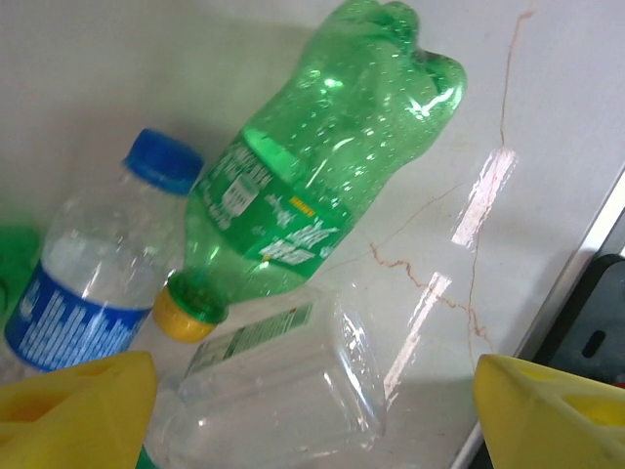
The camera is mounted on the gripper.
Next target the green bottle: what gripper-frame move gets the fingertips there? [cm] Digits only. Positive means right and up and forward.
[-0.1, 2.5, 5.6]
